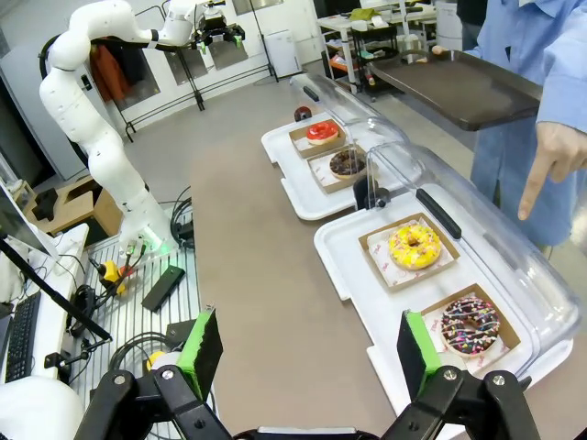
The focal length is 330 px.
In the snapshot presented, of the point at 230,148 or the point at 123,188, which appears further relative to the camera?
the point at 230,148

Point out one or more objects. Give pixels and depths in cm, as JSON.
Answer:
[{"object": "sprinkled donut", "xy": [471, 325], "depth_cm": 43.5}]

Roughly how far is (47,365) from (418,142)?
2.484m

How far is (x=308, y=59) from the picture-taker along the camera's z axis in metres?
3.881

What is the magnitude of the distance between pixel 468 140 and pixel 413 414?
8.340ft

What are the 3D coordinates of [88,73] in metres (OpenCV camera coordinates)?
(-2.337, -1.748, 2.982)

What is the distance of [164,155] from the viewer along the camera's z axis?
3.052 m

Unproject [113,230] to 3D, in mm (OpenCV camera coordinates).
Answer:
(-1416, 20, 2343)

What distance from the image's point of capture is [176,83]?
3624mm

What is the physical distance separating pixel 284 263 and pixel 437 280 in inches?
11.69

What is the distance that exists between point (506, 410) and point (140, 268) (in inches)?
41.50

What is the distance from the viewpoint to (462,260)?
551 millimetres

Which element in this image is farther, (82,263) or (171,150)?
(171,150)

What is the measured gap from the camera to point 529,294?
303mm

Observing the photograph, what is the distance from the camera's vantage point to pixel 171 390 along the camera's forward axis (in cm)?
9.1

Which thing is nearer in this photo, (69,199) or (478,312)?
(478,312)

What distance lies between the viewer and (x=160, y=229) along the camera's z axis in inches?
38.98

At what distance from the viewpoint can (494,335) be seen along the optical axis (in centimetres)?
41.2
